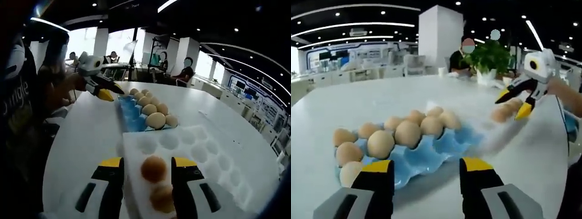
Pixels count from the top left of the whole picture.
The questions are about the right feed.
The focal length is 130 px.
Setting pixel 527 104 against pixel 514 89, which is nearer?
pixel 527 104

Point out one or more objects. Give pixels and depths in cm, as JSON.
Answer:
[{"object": "potted plant", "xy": [488, 59], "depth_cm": 72.0}, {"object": "large white table", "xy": [318, 110], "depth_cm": 32.2}, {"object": "blue egg tray", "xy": [434, 155], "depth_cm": 17.5}]

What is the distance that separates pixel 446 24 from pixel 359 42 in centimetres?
466.1

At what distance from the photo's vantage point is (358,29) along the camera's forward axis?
4.38m

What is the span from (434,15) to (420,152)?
3.87m

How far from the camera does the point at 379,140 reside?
156 mm

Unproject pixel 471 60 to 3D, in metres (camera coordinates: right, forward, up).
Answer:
(0.265, 0.859, 0.349)

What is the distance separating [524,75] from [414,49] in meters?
6.19

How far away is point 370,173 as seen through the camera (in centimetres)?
7.4

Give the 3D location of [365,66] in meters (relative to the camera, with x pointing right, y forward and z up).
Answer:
(-1.828, 2.738, 1.109)

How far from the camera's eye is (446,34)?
10.296ft

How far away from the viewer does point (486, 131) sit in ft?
0.78

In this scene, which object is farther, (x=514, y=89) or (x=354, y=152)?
(x=514, y=89)

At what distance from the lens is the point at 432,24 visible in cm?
305.4

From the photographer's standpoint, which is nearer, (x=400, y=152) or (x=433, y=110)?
(x=400, y=152)

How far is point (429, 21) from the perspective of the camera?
3.12 m

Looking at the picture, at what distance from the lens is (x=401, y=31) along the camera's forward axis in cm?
512.0

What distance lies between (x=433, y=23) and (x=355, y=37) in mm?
4317
